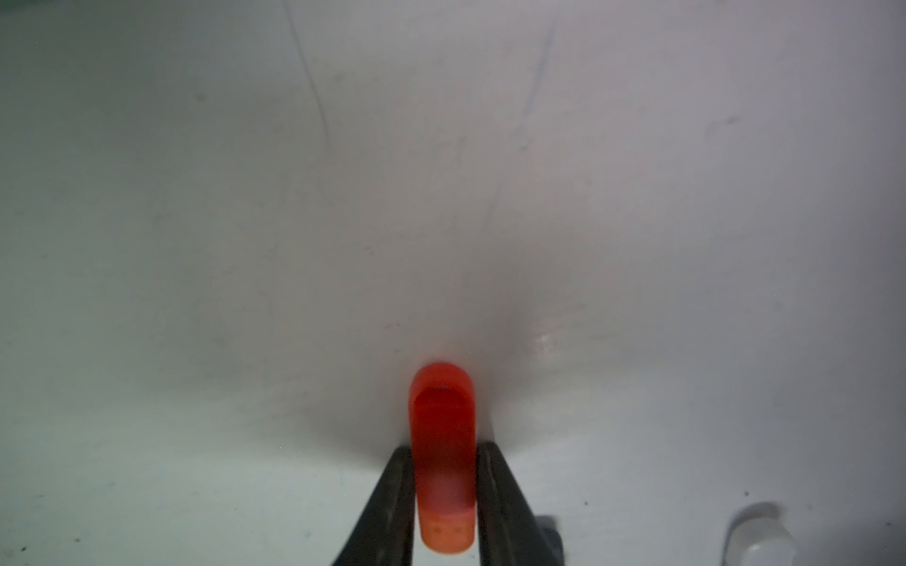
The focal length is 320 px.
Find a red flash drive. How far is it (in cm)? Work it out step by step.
Pixel: (441, 392)
Opposite edges: (413, 458), (475, 457)
Span in the image = √((475 − 413)² + (458 − 457)²) = 62 px
Physical span ≈ 1.6 cm
Depth = focal length × physical span ÷ span in the image = 320 × 1.6 ÷ 62 = 8.3 cm
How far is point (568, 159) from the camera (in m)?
0.061
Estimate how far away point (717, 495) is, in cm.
9.7
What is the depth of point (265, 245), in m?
0.067
